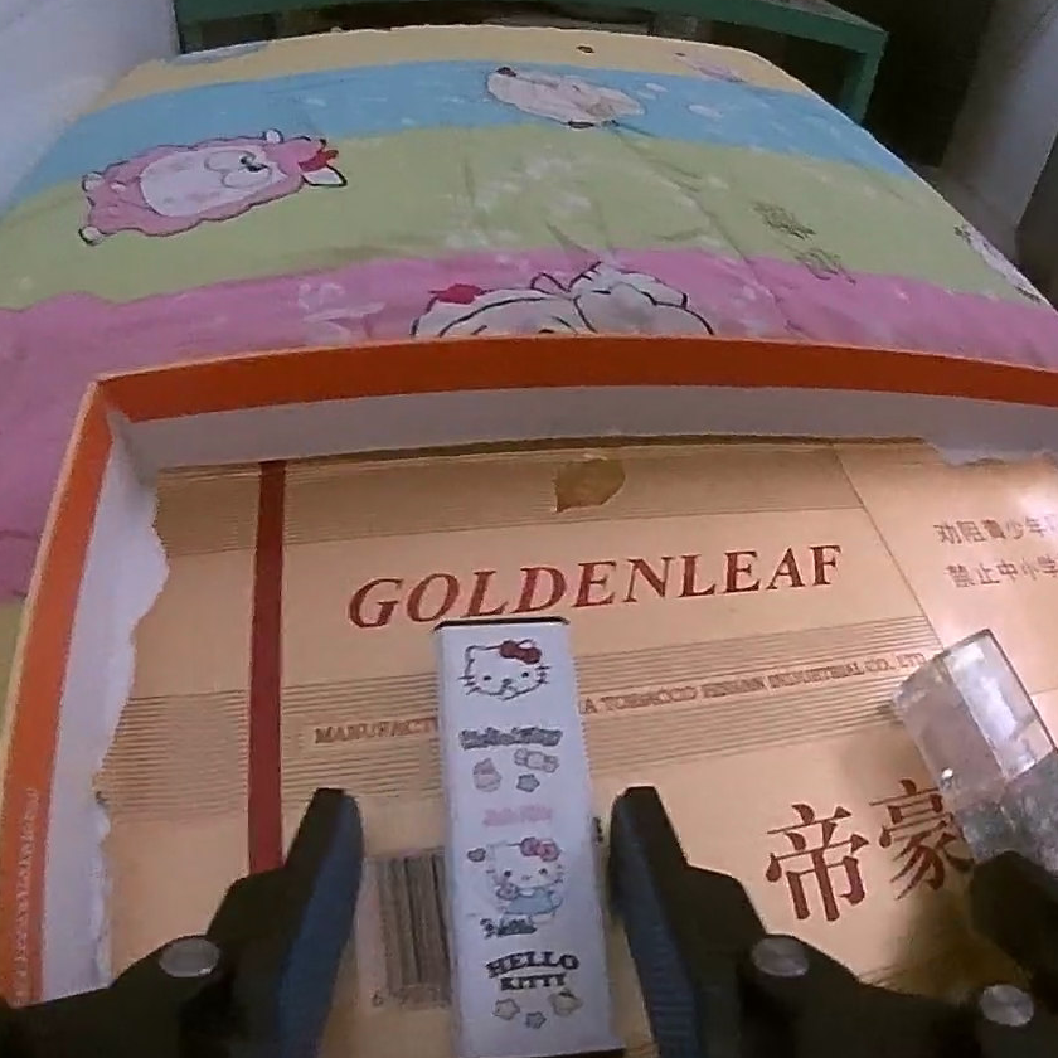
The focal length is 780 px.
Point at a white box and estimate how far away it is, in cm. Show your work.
Pixel: (529, 852)
Edges: (447, 844), (597, 833)
Size in pixels = √((597 − 447)² + (844 − 833)²) = 150 px
Actual size ≈ 2.3 cm
Distance = focal length × actual size / size in pixels = 780 × 2.3 / 150 = 12.0 cm
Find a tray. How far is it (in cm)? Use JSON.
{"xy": [602, 357], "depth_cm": 16.7}
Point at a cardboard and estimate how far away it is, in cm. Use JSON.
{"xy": [753, 511], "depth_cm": 17.7}
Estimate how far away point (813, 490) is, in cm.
18.2
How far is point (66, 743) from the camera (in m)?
0.12
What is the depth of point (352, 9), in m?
0.67
